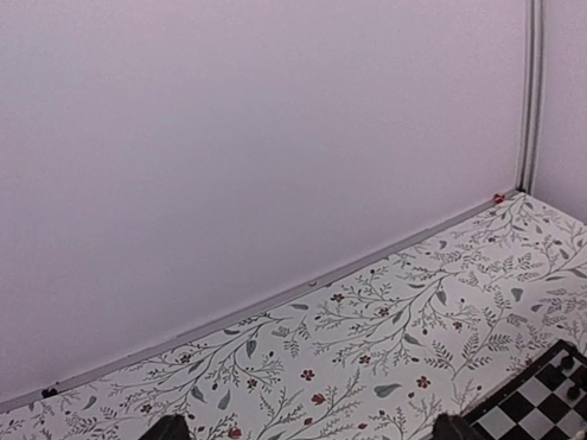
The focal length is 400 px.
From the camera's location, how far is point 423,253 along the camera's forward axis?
25.56 inches

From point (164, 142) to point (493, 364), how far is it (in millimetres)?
486

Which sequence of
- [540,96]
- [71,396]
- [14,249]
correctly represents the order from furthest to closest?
[540,96] > [71,396] > [14,249]

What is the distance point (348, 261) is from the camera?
2.216 ft

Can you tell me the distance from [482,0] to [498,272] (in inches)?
18.25

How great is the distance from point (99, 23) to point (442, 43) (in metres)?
0.502

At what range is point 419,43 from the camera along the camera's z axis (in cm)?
56.2

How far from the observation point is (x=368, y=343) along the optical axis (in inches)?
19.88

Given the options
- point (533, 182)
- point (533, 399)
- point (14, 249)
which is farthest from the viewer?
point (533, 182)

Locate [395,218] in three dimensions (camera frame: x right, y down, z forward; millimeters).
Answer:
(176, -2, 685)

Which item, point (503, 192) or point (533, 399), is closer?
point (533, 399)

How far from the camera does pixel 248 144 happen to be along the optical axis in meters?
0.514

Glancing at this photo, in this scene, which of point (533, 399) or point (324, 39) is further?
point (324, 39)

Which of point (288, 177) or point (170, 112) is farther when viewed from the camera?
point (288, 177)

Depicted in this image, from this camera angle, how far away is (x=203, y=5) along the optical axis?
1.365ft

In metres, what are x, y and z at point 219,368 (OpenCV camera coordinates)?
(-0.098, 0.194, 0.503)

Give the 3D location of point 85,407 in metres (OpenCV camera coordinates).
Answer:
(-0.286, 0.252, 0.462)

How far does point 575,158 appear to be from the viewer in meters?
0.677

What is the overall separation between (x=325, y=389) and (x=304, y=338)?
0.092 m

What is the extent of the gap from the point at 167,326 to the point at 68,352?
160mm

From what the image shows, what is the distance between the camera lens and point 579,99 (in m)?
0.624

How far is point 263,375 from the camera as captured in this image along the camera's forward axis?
0.486 m

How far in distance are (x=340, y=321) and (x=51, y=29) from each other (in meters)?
0.517
